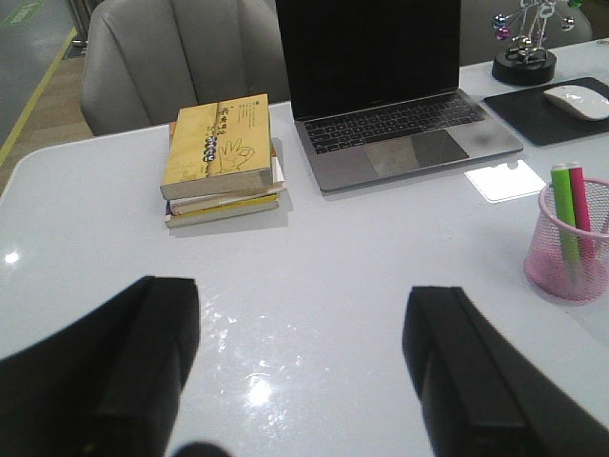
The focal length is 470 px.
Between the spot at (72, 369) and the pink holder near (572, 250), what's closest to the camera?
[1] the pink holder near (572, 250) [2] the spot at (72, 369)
2
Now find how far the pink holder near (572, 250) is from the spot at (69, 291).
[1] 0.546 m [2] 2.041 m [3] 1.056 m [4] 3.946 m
1
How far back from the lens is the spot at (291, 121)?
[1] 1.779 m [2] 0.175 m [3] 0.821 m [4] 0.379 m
3
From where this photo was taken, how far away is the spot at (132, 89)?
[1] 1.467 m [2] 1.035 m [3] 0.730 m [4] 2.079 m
2
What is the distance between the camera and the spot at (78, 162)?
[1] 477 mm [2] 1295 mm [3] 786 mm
3
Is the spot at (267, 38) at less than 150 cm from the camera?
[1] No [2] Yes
2
